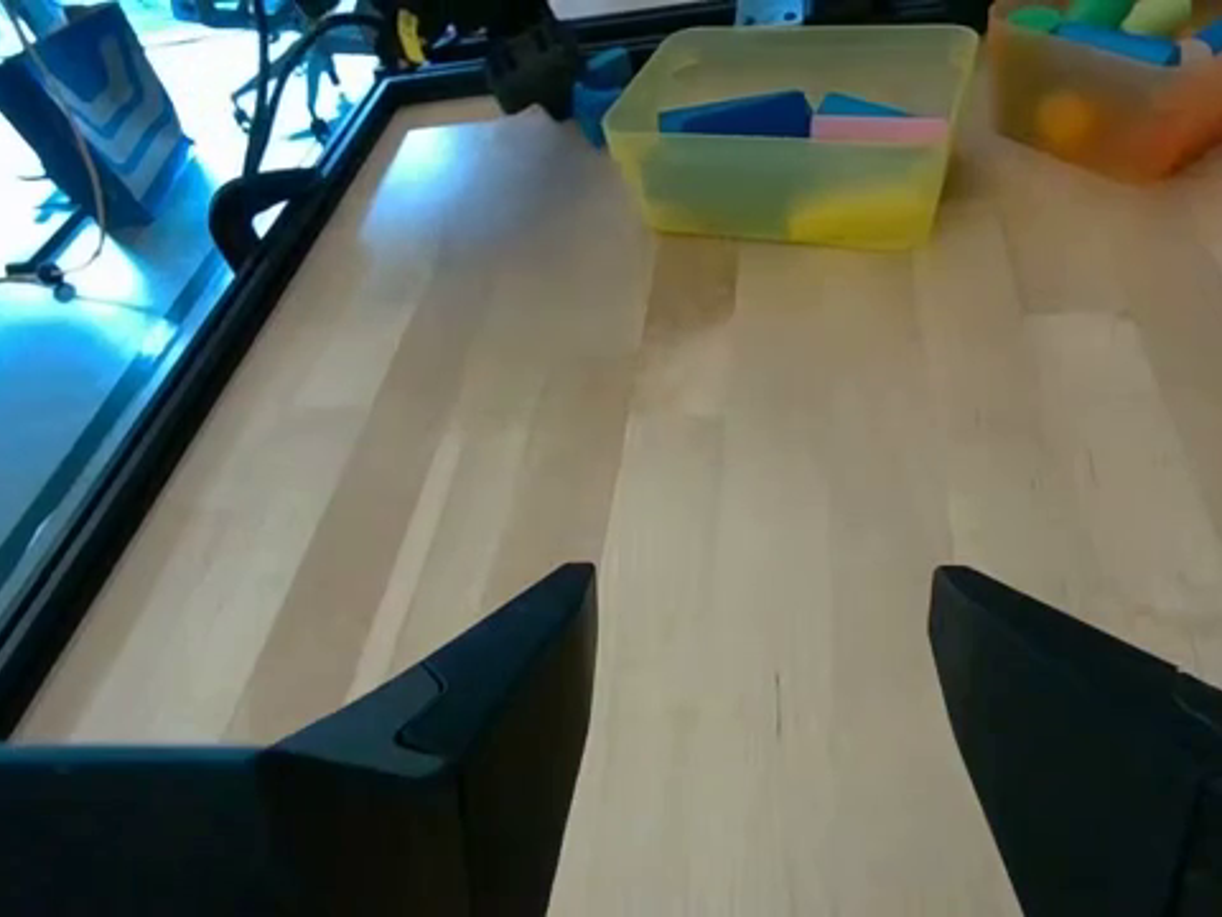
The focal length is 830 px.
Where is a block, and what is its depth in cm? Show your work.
Location: (759, 115)
Edge pixels: (660, 113), (810, 113)
Size in the image = 810 - 660 = 150 px
Real size ≈ 8.5 cm
Distance from the camera = focal length * real size / size in the image = 830 * 8.5 / 150 = 47.0 cm
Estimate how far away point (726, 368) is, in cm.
40.2
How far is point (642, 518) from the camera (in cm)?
35.1
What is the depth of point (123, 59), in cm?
248.5
